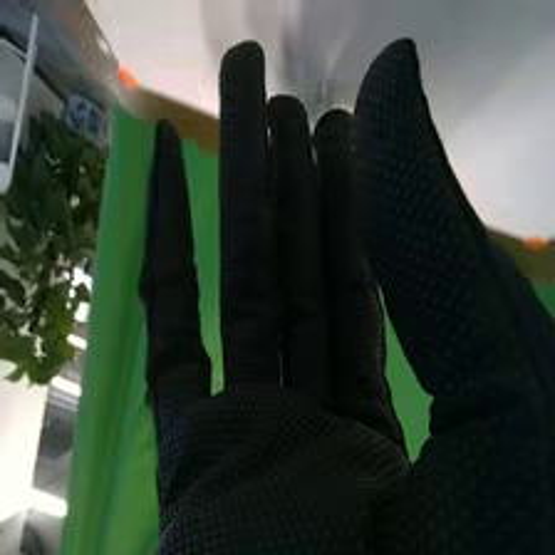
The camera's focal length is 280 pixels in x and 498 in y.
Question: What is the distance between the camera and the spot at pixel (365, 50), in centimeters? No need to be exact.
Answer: 12 cm

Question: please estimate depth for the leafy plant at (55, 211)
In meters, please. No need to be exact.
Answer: 2.21 m

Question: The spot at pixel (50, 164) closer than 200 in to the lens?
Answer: yes

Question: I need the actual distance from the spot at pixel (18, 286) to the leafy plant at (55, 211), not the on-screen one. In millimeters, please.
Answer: 421 mm

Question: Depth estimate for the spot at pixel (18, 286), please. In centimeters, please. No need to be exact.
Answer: 217 cm

